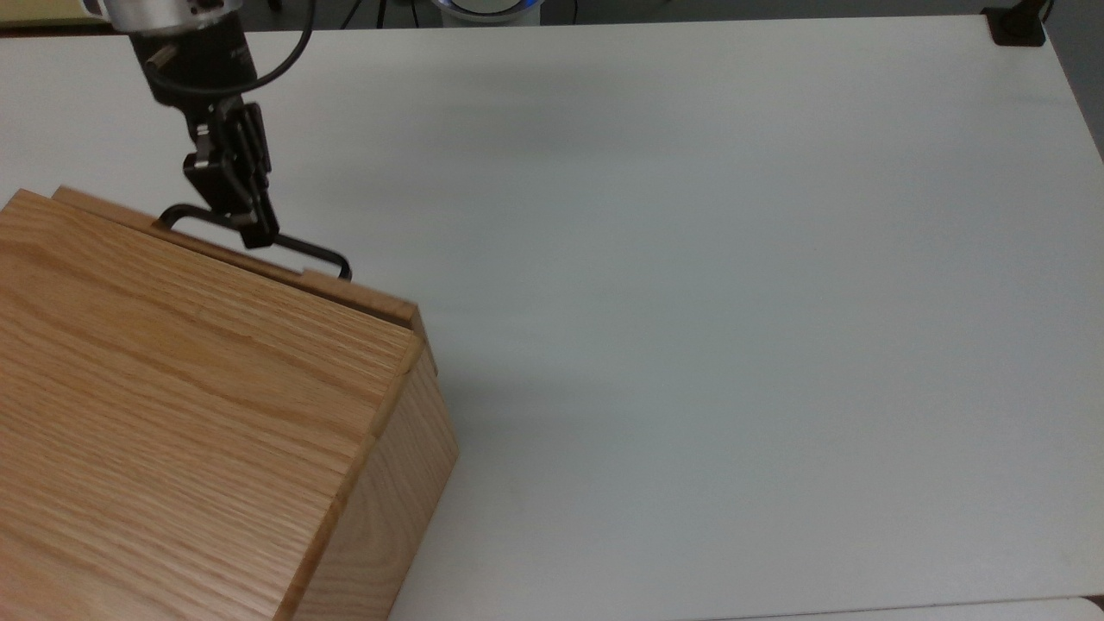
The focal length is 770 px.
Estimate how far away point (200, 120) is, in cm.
54.3
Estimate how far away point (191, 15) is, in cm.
50.4
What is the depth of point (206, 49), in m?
0.523
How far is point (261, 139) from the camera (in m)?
0.638
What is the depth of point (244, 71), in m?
0.550
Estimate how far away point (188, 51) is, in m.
0.518
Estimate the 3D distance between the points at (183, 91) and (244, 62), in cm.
4.7
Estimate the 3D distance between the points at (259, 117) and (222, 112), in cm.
7.8
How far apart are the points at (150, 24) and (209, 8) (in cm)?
3.8
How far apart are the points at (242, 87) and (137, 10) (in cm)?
7.9
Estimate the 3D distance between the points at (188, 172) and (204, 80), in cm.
6.5
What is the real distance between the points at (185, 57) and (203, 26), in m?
0.025
